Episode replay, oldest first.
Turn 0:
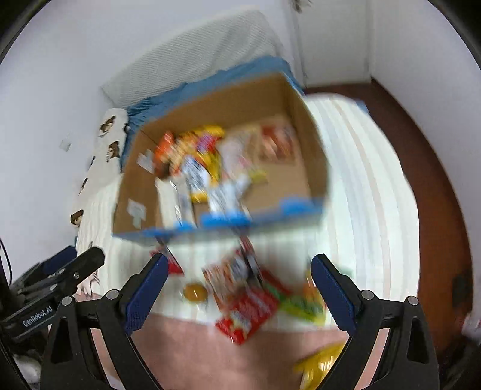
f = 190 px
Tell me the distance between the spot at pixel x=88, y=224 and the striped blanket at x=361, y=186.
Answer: about 0.710 m
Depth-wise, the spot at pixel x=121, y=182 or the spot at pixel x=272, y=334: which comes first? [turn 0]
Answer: the spot at pixel x=272, y=334
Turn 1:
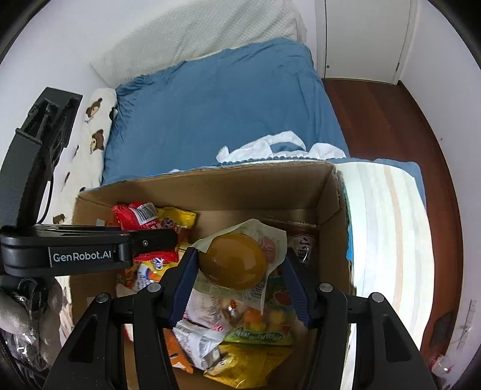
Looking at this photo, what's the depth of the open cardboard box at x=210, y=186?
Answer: about 0.160 m
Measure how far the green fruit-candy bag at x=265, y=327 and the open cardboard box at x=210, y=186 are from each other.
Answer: about 0.148 m
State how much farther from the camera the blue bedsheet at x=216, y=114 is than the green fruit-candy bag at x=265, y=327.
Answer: about 0.575 m
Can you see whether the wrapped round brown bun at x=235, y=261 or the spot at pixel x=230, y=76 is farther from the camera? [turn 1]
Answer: the spot at pixel x=230, y=76
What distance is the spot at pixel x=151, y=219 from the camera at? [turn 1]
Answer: about 0.203 m
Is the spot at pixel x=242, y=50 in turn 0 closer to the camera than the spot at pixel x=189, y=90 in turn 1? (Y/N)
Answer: N
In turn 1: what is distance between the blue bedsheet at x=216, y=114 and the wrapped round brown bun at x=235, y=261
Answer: about 0.758 m
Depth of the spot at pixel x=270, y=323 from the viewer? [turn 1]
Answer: about 0.155 m
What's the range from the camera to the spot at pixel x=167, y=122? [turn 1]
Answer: about 0.807 m
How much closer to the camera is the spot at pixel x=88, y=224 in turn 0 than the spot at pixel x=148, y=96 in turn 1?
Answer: 0.494 m
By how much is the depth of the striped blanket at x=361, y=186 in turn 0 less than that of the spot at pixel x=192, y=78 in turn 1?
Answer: 0.623 m
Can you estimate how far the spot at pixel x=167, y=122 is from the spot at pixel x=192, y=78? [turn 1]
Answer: about 0.346 m
